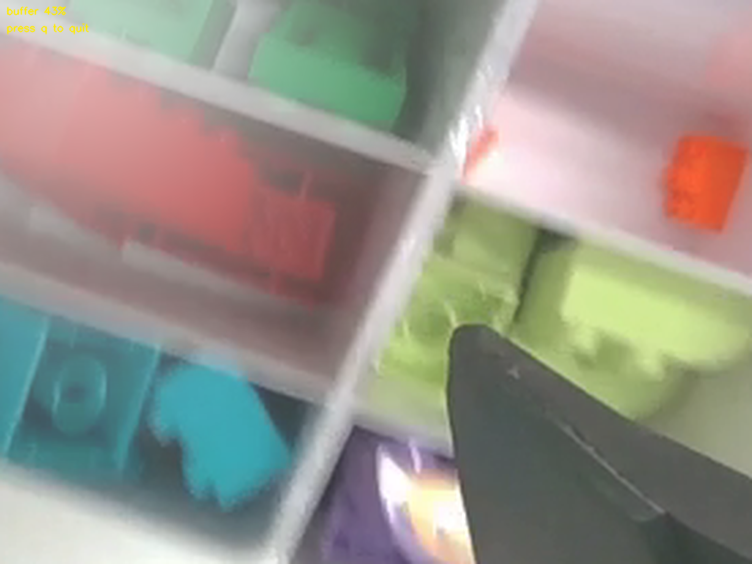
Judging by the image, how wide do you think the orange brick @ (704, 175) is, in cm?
1.9

